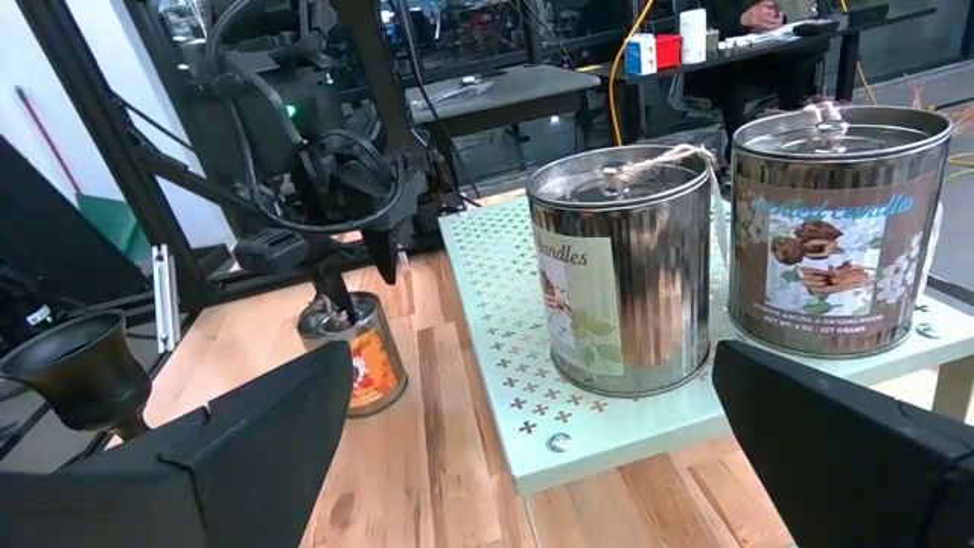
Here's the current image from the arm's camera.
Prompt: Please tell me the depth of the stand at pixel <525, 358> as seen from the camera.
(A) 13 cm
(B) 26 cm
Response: (B) 26 cm

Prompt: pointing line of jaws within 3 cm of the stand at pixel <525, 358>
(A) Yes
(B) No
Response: (B) No

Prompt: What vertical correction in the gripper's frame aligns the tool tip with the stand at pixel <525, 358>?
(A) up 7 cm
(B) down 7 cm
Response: (B) down 7 cm

